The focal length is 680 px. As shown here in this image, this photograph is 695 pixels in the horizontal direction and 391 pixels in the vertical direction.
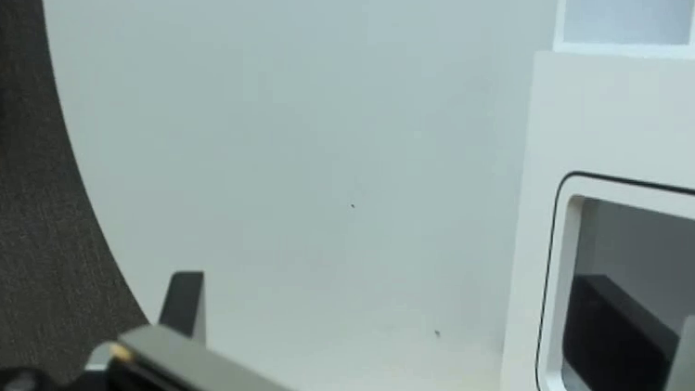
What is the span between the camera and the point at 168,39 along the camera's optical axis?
0.437 m

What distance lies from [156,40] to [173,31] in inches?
0.52

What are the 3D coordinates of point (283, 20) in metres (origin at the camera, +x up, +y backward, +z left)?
(0.116, -0.451, 0.043)

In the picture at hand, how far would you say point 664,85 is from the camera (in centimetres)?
31.9

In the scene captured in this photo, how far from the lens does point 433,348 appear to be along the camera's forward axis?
535 millimetres

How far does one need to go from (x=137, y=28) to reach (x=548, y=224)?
0.283 m

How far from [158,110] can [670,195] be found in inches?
11.91

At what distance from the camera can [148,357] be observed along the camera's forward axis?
10.5 cm

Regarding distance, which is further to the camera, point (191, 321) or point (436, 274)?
point (436, 274)

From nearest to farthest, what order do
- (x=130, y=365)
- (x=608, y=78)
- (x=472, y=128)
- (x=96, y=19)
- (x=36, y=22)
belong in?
(x=130, y=365)
(x=608, y=78)
(x=96, y=19)
(x=472, y=128)
(x=36, y=22)

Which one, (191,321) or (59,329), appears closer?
(191,321)

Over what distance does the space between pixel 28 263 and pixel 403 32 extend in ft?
3.365

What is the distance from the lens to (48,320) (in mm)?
1270

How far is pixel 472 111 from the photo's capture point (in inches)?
19.40

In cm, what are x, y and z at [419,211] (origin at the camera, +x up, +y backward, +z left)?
(-1.2, -50.5, -5.1)

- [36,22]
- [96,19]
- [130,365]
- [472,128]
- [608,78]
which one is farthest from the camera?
[36,22]

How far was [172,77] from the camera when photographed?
1.456 feet

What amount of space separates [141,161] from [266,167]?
0.087 meters

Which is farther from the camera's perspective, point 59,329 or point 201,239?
point 59,329

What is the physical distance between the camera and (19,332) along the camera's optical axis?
1.264 metres

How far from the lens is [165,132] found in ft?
1.482

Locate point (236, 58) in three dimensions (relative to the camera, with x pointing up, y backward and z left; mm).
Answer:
(92, -450, 75)

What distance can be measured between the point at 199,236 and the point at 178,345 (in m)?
0.371
